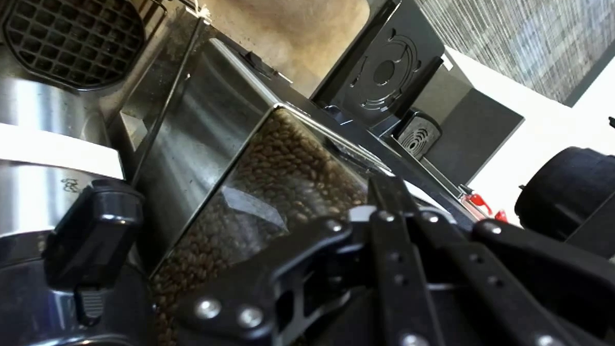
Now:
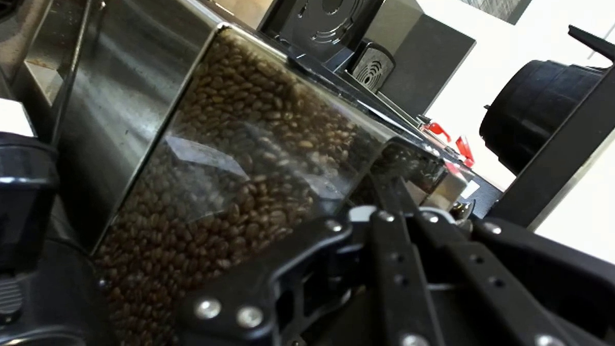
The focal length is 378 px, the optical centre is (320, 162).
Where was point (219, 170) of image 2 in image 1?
[260, 223]
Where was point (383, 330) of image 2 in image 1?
on the gripper
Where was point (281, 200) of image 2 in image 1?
hidden
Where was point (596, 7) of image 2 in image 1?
out of view
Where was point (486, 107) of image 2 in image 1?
[521, 187]
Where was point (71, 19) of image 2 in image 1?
[161, 81]
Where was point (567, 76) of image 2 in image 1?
[603, 166]
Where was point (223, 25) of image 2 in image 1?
[278, 105]
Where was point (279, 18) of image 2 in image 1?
[332, 87]
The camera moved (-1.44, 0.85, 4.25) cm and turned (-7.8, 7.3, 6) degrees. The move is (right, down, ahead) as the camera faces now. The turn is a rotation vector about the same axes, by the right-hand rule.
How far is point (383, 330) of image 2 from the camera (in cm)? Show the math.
Same point in image 1: it moves with the camera, so can't triangulate
Depth ≈ 7.0 cm
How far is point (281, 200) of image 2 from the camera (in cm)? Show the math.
Same point in image 1: hidden, so can't triangulate
Depth ≈ 20.7 cm
